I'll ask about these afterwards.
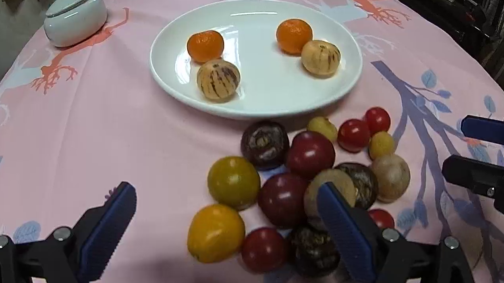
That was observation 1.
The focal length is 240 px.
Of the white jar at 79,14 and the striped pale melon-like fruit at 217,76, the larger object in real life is the white jar.
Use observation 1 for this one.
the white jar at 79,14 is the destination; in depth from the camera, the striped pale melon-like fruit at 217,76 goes farther
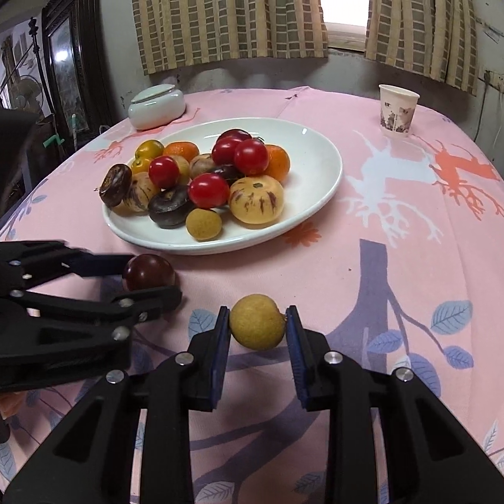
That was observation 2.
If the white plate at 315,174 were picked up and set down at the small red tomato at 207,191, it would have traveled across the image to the left.
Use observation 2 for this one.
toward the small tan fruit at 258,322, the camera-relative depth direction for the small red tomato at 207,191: closer
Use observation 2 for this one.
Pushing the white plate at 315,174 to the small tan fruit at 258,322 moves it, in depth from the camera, closer
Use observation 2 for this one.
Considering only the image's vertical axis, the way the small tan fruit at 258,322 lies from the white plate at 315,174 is down.
